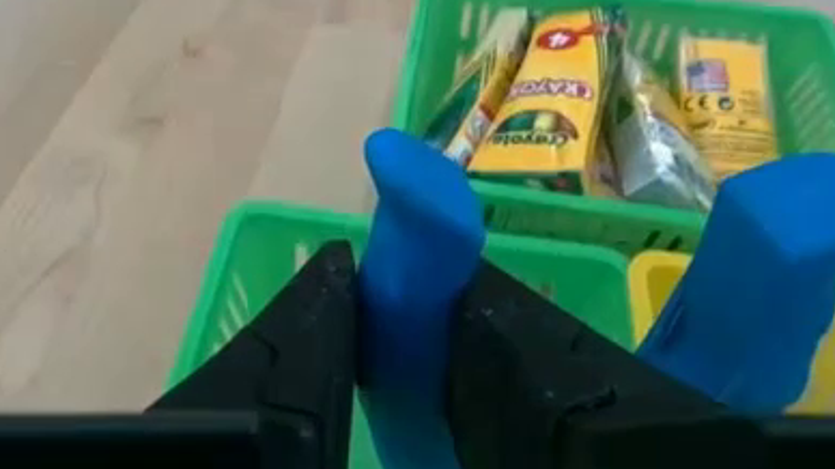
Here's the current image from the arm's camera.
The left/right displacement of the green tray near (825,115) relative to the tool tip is 162 mm to the right.
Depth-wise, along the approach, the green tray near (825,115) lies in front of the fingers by 131 mm.
